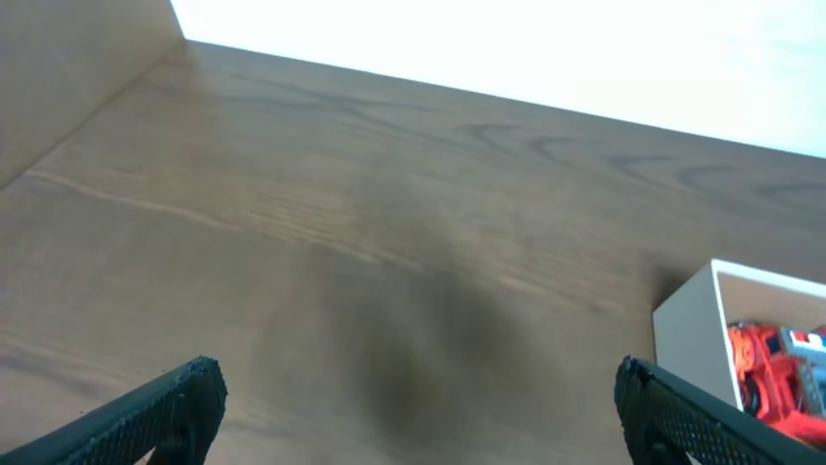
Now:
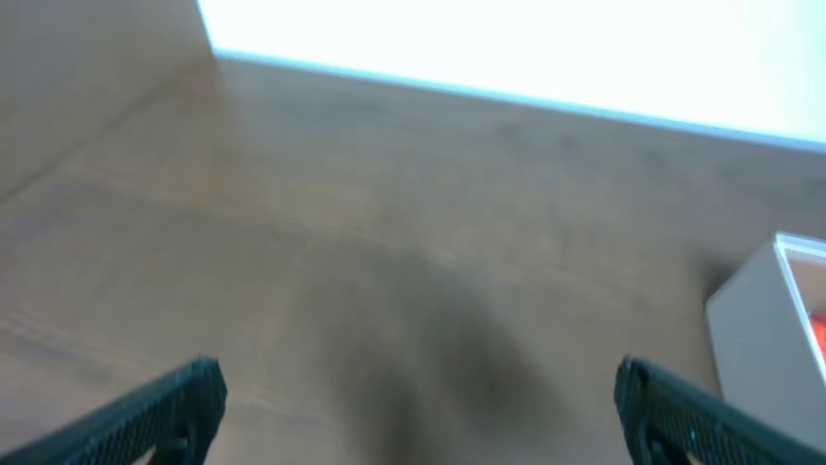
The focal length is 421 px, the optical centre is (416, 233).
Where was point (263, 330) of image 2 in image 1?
[245, 338]
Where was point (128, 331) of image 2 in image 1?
[114, 341]
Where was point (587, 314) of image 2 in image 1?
[547, 321]
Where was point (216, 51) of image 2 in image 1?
[189, 40]
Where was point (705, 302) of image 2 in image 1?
[653, 312]
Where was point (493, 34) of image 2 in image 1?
[469, 36]
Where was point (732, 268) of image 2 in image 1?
[681, 275]
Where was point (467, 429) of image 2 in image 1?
[433, 431]
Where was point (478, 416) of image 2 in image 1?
[442, 419]
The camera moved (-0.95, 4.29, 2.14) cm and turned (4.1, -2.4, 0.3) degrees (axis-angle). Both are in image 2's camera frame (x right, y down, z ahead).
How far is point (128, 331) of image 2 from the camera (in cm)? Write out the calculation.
Match in image 1: (114, 341)
Lens distortion: small
Corrected for the turn = (114, 341) rotated by (-4.1, 2.4, -0.3) degrees = (135, 372)
Shift in y = 372 - 331 = 41 px
Pixels from centre = 372 - 233 = 139 px
Depth = (focal length · move down - pixels from centre · move ahead) / shift = (421 · 4.29 - 139 · 2.14) / 41 = (1806.09 - 297.46) / 41 = 1508.63 / 41 = 36.8 cm
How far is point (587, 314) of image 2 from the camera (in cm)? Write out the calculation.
Match in image 1: (547, 321)
Lens distortion: small
Corrected for the turn = (547, 321) rotated by (-4.1, 2.4, -0.3) degrees = (570, 354)
Shift in y = 354 - 314 = 40 px
Pixels from centre = 354 - 233 = 121 px
Depth = (focal length · move down - pixels from centre · move ahead) / shift = (421 · 4.29 - 121 · 2.14) / 40 = (1806.09 - 258.94) / 40 = 1547.15 / 40 = 38.7 cm
